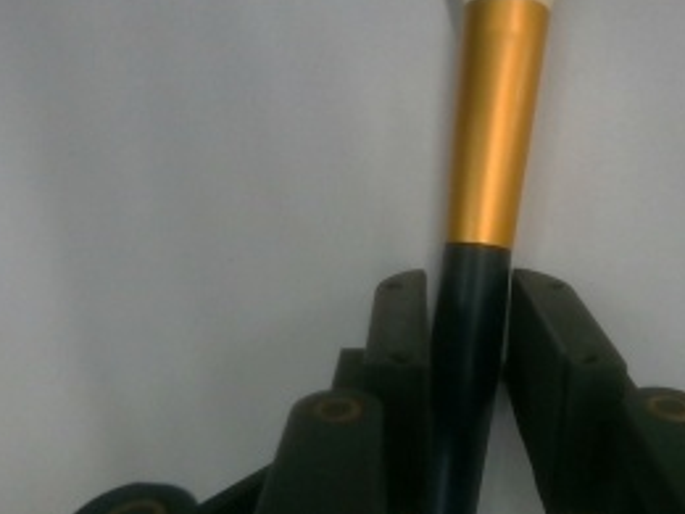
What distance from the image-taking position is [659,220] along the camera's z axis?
0.343 ft

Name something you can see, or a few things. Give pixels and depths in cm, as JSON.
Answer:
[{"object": "makeup brush", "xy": [478, 291], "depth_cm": 8.5}]

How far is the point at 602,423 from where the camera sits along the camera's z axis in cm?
6.4

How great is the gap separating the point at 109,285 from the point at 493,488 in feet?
0.285

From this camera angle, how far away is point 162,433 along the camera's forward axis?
0.118 metres

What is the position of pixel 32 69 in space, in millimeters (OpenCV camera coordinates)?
(-65, -39, 131)

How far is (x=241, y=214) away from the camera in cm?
12.0

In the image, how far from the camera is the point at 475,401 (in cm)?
8.5

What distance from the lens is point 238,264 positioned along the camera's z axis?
11.9 centimetres

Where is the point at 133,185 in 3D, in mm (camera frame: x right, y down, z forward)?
(-42, -14, 124)

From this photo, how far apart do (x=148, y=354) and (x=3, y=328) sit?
0.103ft

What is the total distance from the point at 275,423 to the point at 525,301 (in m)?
0.057

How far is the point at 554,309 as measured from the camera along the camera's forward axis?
0.254ft

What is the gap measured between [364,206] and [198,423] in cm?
5.4

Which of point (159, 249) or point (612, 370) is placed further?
point (159, 249)

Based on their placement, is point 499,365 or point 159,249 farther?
point 159,249

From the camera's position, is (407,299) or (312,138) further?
(312,138)

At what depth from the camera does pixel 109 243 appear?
0.124 m
